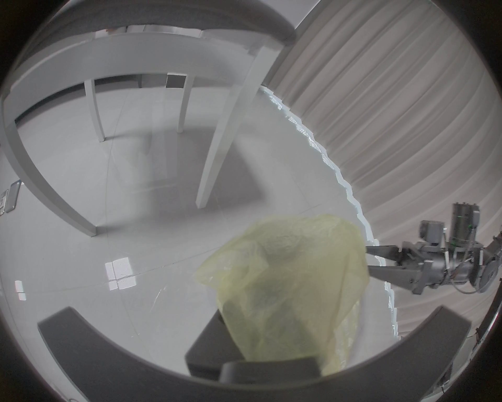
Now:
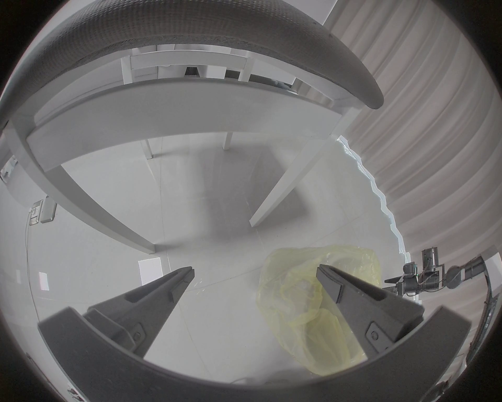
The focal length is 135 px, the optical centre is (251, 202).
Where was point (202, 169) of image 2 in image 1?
[152, 150]
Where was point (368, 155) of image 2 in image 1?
[333, 146]
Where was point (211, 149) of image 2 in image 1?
[164, 132]
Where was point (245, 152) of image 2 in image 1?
[200, 136]
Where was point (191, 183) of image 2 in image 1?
[139, 164]
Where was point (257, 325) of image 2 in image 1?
[206, 317]
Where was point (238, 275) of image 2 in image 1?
[181, 260]
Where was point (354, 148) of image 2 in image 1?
[319, 140]
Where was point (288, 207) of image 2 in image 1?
[241, 190]
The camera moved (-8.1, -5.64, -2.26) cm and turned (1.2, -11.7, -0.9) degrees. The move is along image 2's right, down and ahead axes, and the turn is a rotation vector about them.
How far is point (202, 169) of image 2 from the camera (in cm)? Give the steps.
Same point in image 1: (152, 150)
Lens distortion: too large to triangulate
Estimated depth: about 50.6 cm
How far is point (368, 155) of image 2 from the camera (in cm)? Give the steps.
Same point in image 1: (333, 146)
Lens distortion: too large to triangulate
Estimated depth: about 93.8 cm
